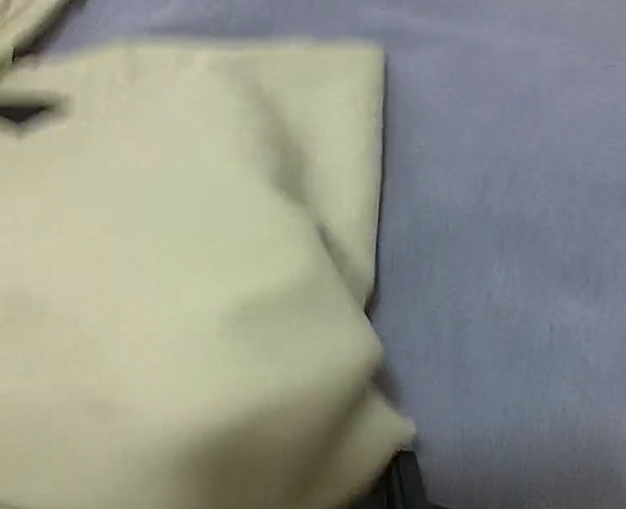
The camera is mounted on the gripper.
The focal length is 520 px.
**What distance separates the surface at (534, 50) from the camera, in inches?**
8.1

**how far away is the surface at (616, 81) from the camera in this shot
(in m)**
0.188

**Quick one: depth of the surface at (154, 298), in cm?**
14.8

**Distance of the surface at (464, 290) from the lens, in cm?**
14.3

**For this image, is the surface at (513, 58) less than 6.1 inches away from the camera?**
no

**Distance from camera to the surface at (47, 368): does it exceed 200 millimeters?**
no

